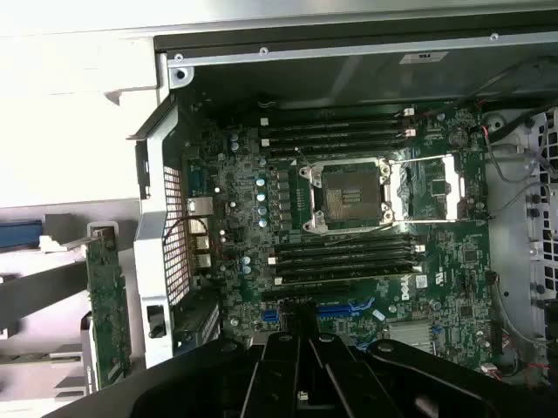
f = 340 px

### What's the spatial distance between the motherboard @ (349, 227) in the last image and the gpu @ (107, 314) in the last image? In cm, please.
They're about 24.5 cm apart.

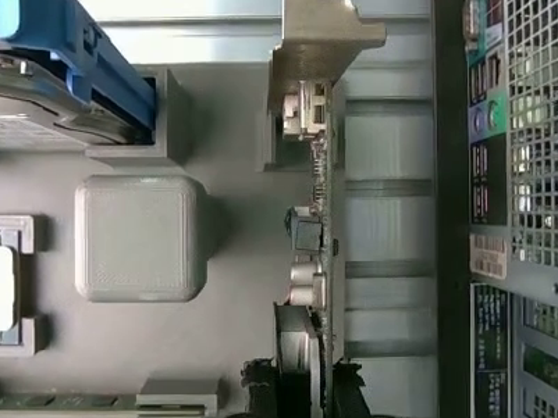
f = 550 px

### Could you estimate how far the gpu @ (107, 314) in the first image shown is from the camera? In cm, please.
It's about 30.9 cm away.

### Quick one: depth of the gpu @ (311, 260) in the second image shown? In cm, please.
It's 15.7 cm away.

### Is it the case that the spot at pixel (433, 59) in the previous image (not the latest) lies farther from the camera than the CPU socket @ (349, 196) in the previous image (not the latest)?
no

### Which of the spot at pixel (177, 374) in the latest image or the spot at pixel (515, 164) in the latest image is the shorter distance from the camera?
Should be the spot at pixel (515, 164) in the latest image.

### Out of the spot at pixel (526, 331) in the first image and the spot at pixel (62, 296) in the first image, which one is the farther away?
The spot at pixel (526, 331) in the first image is the more distant one.

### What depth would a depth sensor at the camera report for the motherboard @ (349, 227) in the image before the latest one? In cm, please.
35.3 cm or so.

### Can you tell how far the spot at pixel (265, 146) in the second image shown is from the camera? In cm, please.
That's 22.7 cm.

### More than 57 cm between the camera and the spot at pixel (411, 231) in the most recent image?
no

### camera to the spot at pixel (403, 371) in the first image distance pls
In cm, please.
That's 9.4 cm.

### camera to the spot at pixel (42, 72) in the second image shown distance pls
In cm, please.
That's 12.4 cm.

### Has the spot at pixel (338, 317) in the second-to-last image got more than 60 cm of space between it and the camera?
no

